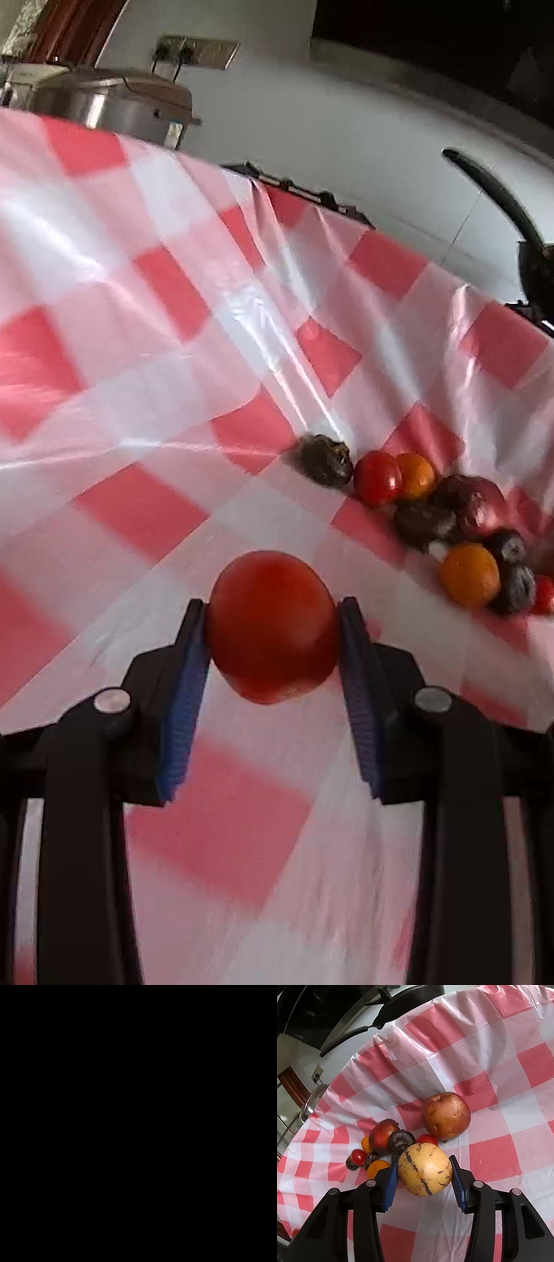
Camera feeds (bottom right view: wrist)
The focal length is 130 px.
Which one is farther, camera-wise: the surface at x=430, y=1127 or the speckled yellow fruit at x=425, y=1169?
the surface at x=430, y=1127
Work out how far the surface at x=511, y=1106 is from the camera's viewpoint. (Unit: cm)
about 14.3 centimeters
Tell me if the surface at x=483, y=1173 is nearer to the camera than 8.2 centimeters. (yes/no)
no
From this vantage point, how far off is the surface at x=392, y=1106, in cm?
about 23.1 centimeters
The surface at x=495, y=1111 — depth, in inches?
about 6.2 inches
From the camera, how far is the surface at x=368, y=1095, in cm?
about 21.9 centimeters
